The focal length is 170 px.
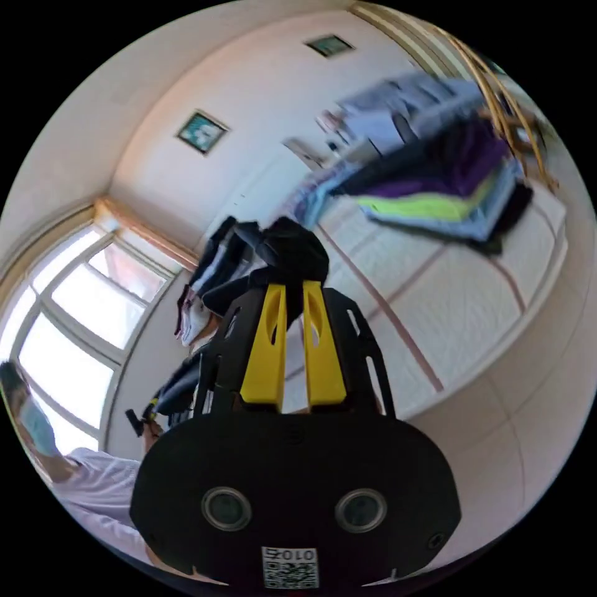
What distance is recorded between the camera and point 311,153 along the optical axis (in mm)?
1620

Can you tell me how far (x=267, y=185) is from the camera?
5.904ft

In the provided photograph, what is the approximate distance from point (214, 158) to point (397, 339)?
8.153ft

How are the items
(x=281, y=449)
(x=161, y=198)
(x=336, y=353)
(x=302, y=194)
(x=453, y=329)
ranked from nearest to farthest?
(x=281, y=449) < (x=336, y=353) < (x=453, y=329) < (x=302, y=194) < (x=161, y=198)

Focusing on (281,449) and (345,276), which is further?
(345,276)

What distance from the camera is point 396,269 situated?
0.975ft

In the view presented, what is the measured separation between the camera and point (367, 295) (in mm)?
322

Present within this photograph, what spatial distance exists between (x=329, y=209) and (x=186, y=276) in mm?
2062

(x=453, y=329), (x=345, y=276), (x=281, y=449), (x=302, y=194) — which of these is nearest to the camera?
(x=281, y=449)

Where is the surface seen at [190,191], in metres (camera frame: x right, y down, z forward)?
(-1.378, -1.431, 1.694)

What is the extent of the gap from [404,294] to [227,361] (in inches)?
11.21

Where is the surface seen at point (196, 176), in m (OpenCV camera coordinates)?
(-1.264, -1.584, 1.593)

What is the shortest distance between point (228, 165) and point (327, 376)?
7.986 feet

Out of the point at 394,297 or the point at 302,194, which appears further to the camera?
the point at 302,194

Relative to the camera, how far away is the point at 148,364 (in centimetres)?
110.1

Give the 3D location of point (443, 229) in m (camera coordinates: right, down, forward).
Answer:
(0.246, -0.128, 0.220)

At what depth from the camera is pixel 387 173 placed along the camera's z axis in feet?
0.707

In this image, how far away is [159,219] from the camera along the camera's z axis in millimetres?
1776

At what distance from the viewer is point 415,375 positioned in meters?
0.208

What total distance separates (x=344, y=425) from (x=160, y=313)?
2016 millimetres

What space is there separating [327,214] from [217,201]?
6.223ft

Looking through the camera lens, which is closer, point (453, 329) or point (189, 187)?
point (453, 329)

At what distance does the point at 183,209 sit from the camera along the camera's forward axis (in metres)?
1.805
